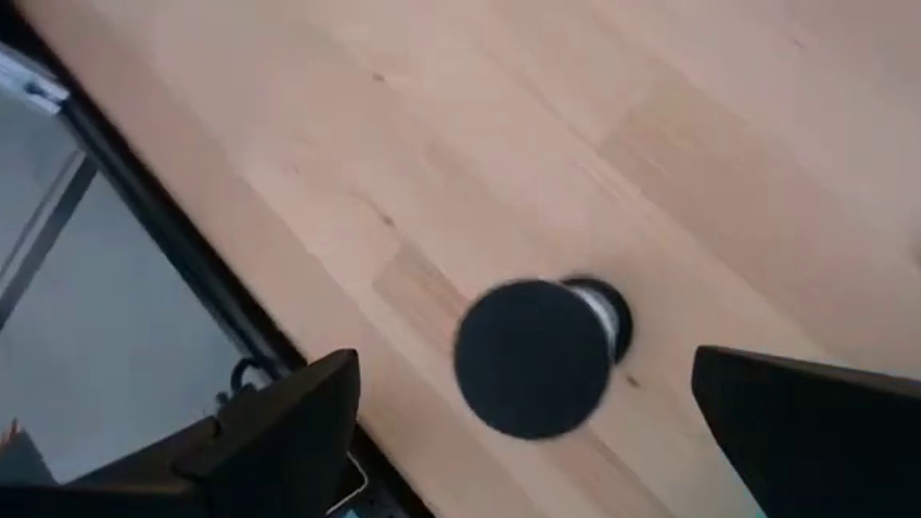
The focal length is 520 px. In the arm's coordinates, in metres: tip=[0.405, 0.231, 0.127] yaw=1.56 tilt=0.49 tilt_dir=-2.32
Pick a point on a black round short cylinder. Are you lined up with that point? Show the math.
Black round short cylinder: pixel (538, 347)
Going straight down, the gripper lands at: (573, 347)
Error right in the picture ≈ -0.010 m
Error up in the picture ≈ 0.000 m
Picture right, in the arm's axes = (cos(yaw), sin(yaw)) = (cos(1.56), sin(1.56)) = (0.011, 1.000)
Picture up, in the arm's axes = (-sin(yaw), cos(yaw)) = (-1.000, 0.011)
Move = error right · picture right + error up · picture up = -0.010 · (0.011, 1.000) + 0.000 · (-1.000, 0.011) = (0.000, -0.010) m
New position = tip + move = (0.405, 0.231) + (0.000, -0.010) = (0.405, 0.221) m
Length of the move = √(0.000² + (-0.010)²) = 0.010 m
Lined up (within 0.02 m)? 0.010 < 0.02, so yes
